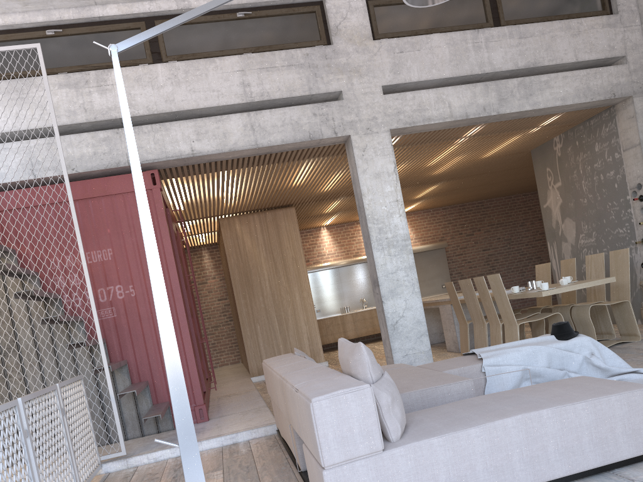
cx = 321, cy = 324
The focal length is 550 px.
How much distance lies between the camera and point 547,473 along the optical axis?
118 inches

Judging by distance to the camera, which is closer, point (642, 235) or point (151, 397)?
point (151, 397)

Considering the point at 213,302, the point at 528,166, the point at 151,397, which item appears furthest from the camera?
the point at 213,302

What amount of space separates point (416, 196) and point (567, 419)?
10.5 meters

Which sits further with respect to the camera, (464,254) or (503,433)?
(464,254)

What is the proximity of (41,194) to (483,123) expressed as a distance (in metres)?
5.76

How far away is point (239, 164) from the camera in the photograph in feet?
23.9

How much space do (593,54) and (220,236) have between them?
7.90 metres

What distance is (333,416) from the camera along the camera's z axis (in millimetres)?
2766

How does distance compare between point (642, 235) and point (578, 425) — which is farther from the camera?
point (642, 235)

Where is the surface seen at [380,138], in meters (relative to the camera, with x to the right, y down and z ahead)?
(0.75, -2.36, 7.00)

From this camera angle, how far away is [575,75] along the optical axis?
7.51m

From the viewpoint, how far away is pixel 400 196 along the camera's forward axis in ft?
23.1

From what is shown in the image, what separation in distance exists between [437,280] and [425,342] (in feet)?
27.2

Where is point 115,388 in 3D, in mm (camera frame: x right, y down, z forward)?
(-2392, 748, 6406)

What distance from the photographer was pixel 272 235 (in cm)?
1066

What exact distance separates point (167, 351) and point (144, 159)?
439cm

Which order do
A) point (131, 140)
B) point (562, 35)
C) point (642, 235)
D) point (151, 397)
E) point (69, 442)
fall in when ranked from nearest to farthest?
point (131, 140) → point (69, 442) → point (151, 397) → point (562, 35) → point (642, 235)

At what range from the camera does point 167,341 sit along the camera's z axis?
9.27 feet

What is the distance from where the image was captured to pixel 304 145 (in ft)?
23.0

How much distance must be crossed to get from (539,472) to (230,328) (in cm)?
1202

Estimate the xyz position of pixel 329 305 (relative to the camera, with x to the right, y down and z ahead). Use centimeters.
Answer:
(21, -49, 1450)

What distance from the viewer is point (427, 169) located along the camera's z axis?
32.7 feet
